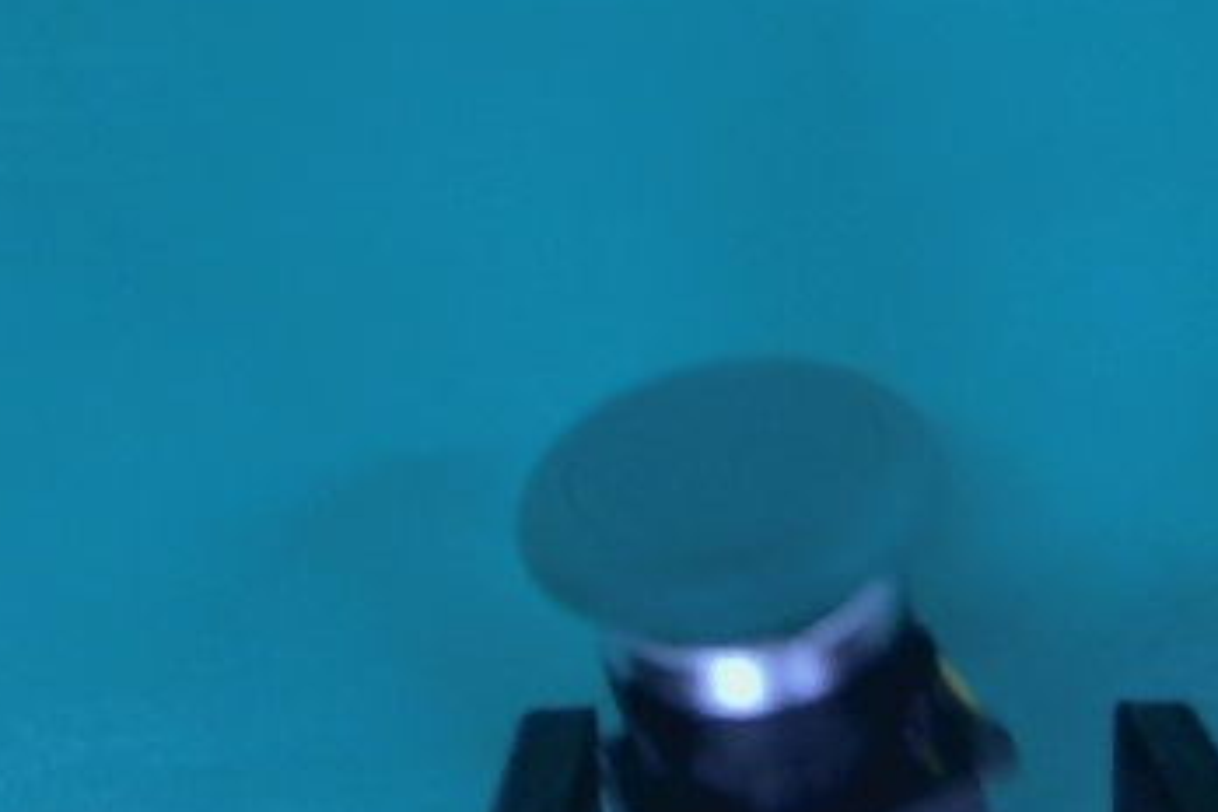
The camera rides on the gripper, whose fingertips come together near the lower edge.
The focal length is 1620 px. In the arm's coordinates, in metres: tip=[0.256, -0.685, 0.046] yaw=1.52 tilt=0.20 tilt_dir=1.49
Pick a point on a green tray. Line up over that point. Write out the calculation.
Green tray: pixel (218, 54)
Spot straight below the gripper: (857, 808)
Gap right in the image ~ -0.062 m
Gap up in the image ~ 0.075 m
Image right, in the arm's axes = (cos(yaw), sin(yaw)) = (cos(1.52), sin(1.52)) = (0.051, 0.999)
Image up, in the arm's axes = (-sin(yaw), cos(yaw)) = (-0.999, 0.051)
Move = gap right * image right + gap up * image up = -0.062 * (0.051, 0.999) + 0.075 * (-0.999, 0.051) = (-0.078, -0.058) m
Goal = tip + move = (0.256, -0.685) + (-0.078, -0.058) = (0.178, -0.743) m
Length of the move = sqrt((-0.078)**2 + (-0.058)**2) = 0.097 m
Lined up before moving (within 0.02 m)? 0.097 >= 0.02, so no
